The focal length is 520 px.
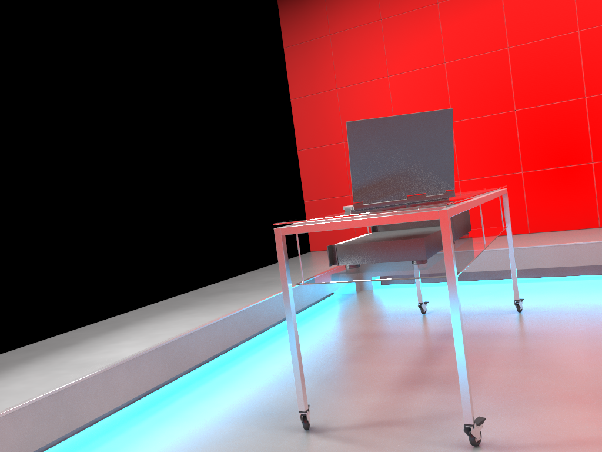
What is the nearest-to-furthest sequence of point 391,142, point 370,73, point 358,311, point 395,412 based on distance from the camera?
point 391,142
point 395,412
point 358,311
point 370,73

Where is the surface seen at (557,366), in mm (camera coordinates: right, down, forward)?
(972, 534, 1978)

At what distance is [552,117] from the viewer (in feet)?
13.4

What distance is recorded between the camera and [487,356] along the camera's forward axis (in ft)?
7.19

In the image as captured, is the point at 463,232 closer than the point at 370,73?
Yes

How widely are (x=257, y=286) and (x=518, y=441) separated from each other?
2.09 m

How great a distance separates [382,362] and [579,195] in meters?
2.64

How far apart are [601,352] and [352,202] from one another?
9.86 feet

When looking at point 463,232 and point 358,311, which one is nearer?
point 463,232

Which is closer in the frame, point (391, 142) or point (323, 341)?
point (391, 142)

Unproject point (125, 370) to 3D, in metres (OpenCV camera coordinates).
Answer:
(-0.65, 0.54, 1.94)

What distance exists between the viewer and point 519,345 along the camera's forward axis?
2285 mm

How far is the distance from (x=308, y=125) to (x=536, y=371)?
138 inches

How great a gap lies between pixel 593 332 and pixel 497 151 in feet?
7.39

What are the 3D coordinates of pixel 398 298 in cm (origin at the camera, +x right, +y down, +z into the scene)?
(68, 50, 362)

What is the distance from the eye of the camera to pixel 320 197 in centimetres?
505

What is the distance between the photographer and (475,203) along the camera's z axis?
1839 mm

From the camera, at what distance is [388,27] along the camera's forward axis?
458 centimetres

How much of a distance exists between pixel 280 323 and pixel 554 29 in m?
3.06

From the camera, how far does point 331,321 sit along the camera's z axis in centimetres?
320

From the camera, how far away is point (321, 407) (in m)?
1.89

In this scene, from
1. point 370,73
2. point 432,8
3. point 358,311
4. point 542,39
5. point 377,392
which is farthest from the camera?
point 370,73

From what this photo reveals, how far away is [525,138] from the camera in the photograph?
4174 mm
